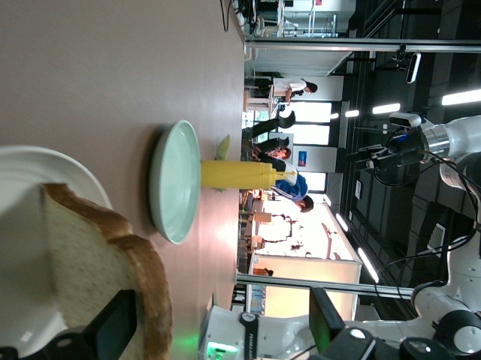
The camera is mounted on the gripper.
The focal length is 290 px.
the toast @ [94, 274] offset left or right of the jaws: left by 0.079 m
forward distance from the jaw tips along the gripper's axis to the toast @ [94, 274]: 0.010 m
